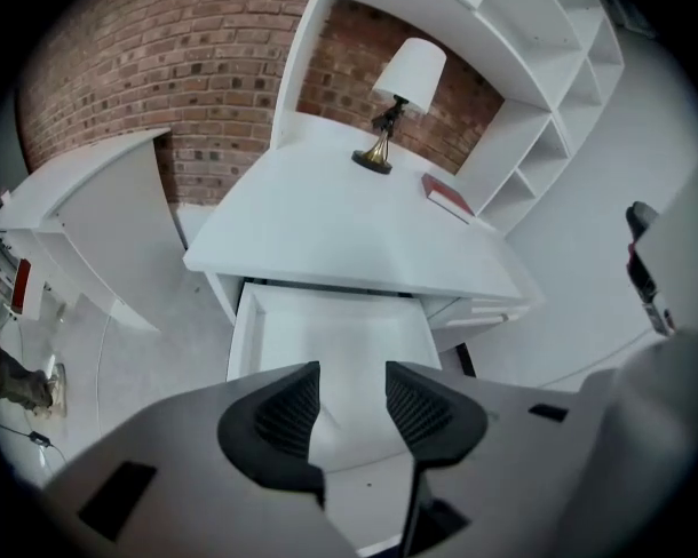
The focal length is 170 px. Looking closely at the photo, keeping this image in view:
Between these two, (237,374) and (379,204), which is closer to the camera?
(237,374)

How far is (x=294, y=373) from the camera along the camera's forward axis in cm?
8.9

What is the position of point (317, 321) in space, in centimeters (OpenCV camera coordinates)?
(-5.9, 8.1, 31.7)

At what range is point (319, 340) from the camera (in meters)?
0.302

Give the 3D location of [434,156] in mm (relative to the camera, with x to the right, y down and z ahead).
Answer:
(380, -550, 622)

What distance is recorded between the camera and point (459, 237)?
381 mm

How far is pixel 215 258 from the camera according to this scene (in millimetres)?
150

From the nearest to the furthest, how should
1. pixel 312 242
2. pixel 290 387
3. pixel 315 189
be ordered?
pixel 290 387
pixel 312 242
pixel 315 189

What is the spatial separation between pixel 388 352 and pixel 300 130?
2.283 feet

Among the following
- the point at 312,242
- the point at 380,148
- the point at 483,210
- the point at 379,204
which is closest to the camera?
the point at 312,242

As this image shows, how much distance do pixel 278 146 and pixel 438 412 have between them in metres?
0.527

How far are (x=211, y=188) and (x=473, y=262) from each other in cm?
102.7

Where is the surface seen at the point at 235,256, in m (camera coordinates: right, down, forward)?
(-0.118, -0.023, 0.160)

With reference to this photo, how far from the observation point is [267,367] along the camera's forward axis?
0.248 meters

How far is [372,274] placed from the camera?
0.684ft

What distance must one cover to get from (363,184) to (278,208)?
0.725ft

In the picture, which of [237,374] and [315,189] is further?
[315,189]

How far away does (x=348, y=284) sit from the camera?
20.1 cm

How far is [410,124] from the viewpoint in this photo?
0.512 m

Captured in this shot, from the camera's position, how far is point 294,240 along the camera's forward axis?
198 millimetres

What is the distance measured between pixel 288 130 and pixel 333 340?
60.2cm

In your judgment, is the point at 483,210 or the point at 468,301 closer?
the point at 468,301

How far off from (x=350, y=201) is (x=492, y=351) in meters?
1.153
